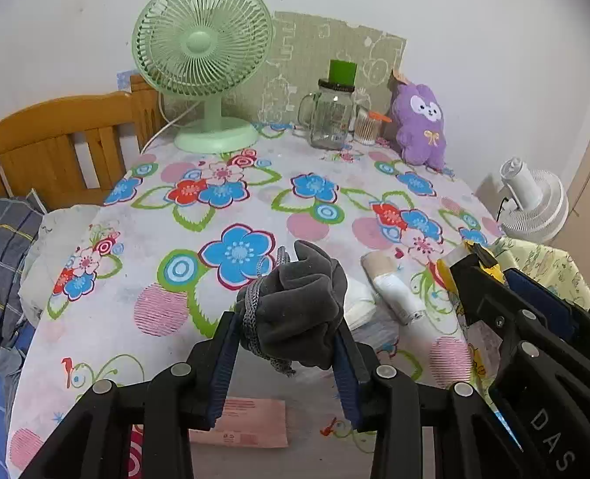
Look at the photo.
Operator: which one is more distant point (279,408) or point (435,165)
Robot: Point (435,165)
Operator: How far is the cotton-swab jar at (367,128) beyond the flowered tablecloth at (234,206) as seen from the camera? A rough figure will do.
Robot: 214 millimeters
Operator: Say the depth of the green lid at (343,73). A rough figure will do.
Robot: 429 millimeters
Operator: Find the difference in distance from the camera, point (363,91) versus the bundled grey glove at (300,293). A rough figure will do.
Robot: 472 millimeters
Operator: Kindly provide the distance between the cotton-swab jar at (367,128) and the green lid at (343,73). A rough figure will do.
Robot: 165 millimeters
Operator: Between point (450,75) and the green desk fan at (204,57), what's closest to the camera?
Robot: The green desk fan at (204,57)
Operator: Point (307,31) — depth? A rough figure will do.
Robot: 468 millimeters
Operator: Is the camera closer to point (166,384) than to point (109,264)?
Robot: Yes
